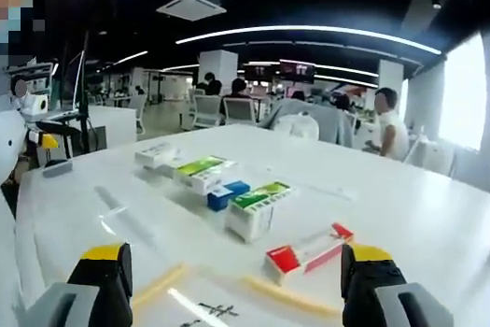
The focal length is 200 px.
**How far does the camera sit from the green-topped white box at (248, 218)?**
roughly 25.7 centimetres

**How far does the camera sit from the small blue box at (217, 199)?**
roughly 33.8 centimetres

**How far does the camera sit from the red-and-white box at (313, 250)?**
roughly 22.4 centimetres

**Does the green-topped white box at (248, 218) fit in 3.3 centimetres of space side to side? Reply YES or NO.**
NO

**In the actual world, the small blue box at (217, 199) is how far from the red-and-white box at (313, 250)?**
roughly 18.0 centimetres

